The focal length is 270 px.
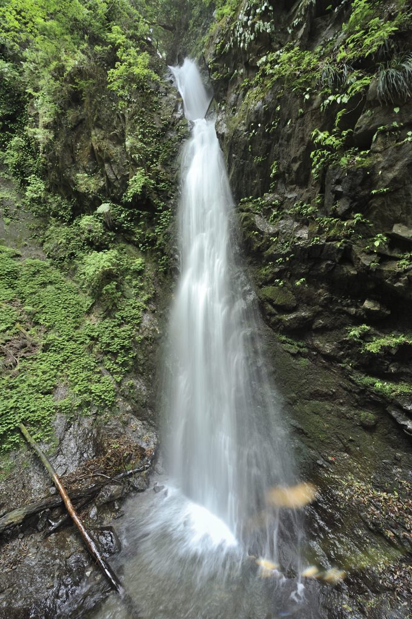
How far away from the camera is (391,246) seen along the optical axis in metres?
4.33

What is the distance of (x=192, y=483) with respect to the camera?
533 centimetres

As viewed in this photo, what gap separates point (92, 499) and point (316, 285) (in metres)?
5.74

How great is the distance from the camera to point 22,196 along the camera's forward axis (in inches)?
398

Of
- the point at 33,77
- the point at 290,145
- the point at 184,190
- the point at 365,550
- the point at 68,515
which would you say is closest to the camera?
the point at 365,550

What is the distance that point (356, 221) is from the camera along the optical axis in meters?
4.56

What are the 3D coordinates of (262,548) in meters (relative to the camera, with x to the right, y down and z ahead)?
(0.86, 3.67, 4.07)

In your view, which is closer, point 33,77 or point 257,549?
point 257,549

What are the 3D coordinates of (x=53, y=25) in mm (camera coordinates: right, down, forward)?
(-5511, -10290, 9586)

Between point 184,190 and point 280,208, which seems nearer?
point 280,208

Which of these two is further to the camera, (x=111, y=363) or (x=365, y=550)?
(x=111, y=363)

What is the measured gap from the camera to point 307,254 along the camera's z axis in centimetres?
531

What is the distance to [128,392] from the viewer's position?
6.33m

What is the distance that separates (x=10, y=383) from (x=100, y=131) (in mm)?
8228

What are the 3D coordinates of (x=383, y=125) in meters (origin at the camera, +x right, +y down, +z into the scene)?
(2.74, -2.84, 4.09)

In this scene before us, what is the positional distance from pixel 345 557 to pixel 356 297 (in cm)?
394

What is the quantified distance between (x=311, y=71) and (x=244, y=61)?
9.44ft

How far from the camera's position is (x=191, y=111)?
438 inches

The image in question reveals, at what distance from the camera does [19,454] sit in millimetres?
5031

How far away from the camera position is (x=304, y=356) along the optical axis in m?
5.47

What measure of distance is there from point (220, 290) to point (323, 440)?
396cm

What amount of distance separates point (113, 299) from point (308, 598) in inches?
272

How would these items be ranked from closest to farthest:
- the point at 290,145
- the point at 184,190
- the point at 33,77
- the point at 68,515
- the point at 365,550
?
the point at 365,550, the point at 68,515, the point at 290,145, the point at 184,190, the point at 33,77
